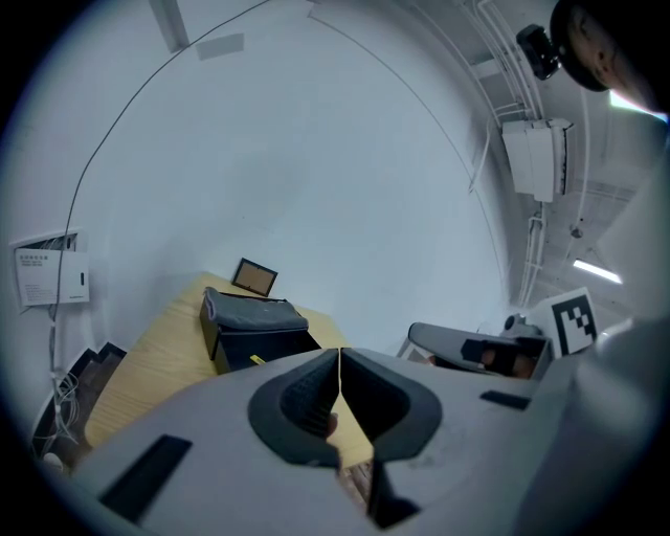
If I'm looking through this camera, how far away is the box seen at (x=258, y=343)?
12.3 in
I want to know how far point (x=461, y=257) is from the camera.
45.6 in
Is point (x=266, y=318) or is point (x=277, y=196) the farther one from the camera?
Point (x=277, y=196)
